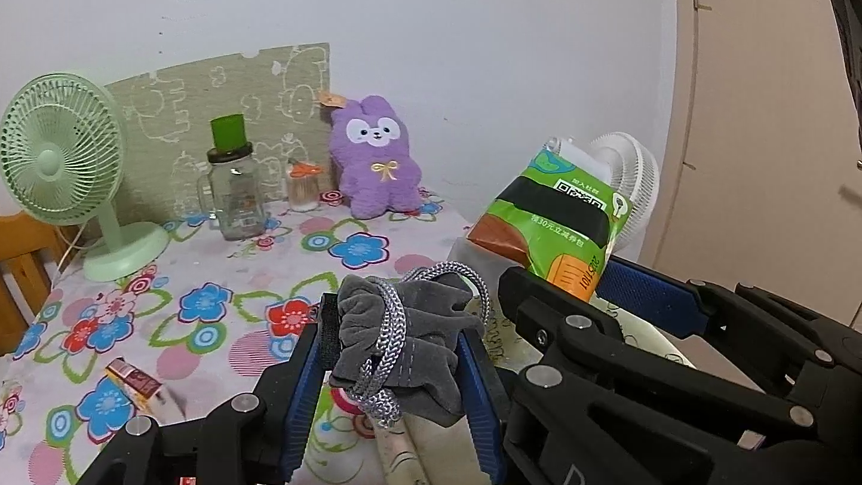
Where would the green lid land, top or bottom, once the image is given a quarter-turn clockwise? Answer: top
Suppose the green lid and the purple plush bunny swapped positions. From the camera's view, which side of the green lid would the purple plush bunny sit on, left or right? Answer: left
